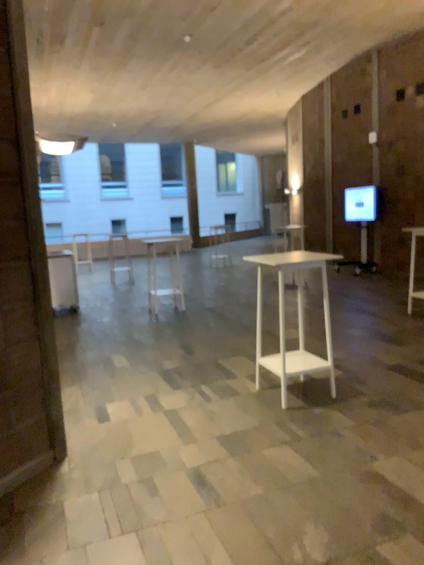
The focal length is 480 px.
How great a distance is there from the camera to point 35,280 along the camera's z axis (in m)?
2.96

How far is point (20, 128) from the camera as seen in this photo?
2.88 m

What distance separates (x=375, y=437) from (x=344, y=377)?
44.6 inches

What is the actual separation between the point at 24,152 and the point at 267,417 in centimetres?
252

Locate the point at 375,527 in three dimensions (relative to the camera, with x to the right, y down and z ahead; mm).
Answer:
(793, 1212, 2293)

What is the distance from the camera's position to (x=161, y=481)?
9.29 ft

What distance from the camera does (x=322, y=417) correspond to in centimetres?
357

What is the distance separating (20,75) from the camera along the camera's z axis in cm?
288

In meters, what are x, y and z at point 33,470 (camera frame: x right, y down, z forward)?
(-1.11, 1.21, 2.97)

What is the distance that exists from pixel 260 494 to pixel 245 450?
1.67 feet

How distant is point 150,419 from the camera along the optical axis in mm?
3691

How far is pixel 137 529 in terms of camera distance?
241 centimetres

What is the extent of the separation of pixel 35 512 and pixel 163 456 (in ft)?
2.73

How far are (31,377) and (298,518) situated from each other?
5.89 ft

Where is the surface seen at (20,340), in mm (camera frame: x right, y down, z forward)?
(-1178, 392, 2930)

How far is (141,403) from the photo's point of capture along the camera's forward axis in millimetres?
3996

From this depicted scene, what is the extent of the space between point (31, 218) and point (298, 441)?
7.42ft

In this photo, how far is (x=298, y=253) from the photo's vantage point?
3992mm
